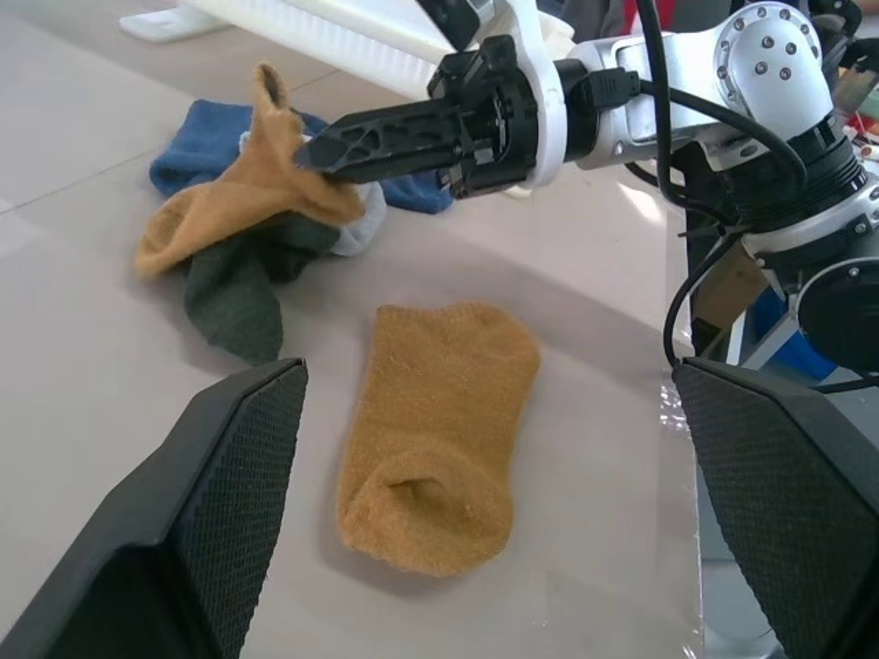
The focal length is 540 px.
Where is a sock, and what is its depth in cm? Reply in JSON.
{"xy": [422, 497], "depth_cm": 21.4}
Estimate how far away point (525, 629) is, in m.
0.201
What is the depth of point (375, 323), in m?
0.295
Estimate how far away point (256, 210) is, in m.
0.256
